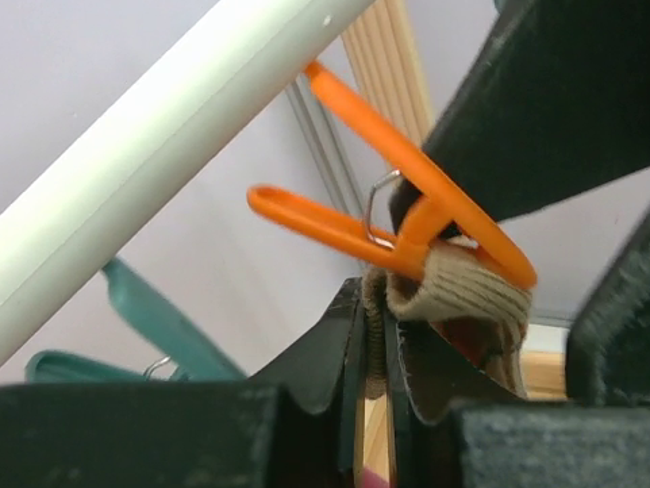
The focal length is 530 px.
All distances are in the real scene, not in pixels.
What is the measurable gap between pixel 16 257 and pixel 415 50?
1.079ft

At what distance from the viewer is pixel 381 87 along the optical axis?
0.385 meters

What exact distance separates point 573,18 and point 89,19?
1.431 ft

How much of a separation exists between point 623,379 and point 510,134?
0.064m

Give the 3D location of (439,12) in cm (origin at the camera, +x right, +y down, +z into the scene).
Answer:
(11.7, -23.5, 51.9)

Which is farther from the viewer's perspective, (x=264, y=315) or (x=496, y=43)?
(x=264, y=315)

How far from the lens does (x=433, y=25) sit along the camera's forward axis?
0.531 metres

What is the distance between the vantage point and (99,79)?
1.479 feet

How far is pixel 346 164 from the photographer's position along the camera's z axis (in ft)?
2.326

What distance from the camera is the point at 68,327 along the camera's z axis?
1.400 feet

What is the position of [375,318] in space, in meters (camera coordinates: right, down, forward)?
(0.011, 0.016, 0.113)

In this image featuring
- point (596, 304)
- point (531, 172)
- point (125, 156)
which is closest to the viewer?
point (596, 304)

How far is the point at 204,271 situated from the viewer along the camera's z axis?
557 mm

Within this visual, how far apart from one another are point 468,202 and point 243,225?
1.677ft

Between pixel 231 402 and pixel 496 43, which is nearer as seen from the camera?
pixel 231 402

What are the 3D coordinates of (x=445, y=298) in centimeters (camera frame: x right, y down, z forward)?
(2.4, 1.1, 10.3)

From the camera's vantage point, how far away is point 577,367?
0.067 metres

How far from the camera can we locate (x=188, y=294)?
541 mm

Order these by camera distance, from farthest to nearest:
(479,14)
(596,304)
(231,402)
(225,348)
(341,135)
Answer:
(341,135) → (225,348) → (479,14) → (596,304) → (231,402)

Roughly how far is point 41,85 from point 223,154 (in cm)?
19.1

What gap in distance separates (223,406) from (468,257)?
0.082 m

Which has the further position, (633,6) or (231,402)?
(633,6)

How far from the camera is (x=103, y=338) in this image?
0.452 m
